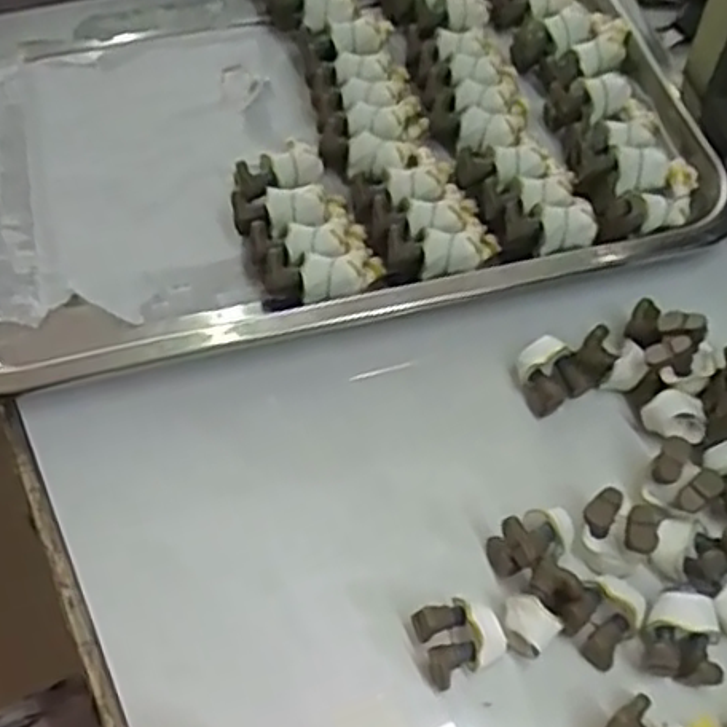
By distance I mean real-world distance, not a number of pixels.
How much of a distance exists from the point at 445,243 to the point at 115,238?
0.146 m

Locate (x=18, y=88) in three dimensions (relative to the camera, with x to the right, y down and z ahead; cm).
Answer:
(-17.4, -13.8, 47.0)

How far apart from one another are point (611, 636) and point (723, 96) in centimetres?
27.9

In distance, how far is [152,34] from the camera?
49.6 centimetres

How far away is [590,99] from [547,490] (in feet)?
0.630

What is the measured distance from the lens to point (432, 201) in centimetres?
39.2

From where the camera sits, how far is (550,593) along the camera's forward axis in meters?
0.295

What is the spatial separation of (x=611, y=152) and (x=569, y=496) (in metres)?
0.159

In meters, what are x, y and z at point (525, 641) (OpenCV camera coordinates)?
(0.053, 0.091, 0.291)

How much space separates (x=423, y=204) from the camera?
1.275ft

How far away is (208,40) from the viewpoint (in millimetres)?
491

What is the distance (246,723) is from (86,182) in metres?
0.255

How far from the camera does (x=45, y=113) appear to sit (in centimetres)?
45.2

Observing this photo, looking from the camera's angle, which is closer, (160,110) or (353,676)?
(353,676)

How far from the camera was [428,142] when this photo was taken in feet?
1.426

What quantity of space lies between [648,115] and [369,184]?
0.447ft

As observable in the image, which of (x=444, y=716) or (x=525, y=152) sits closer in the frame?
(x=444, y=716)

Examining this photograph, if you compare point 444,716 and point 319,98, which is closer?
point 444,716

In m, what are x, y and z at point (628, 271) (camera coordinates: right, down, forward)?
(0.111, -0.038, 0.382)

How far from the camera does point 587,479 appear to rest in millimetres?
339

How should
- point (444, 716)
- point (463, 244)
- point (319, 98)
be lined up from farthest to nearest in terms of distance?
point (319, 98) > point (463, 244) > point (444, 716)

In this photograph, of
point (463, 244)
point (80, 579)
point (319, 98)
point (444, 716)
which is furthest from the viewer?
point (319, 98)

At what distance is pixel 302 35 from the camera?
461 millimetres
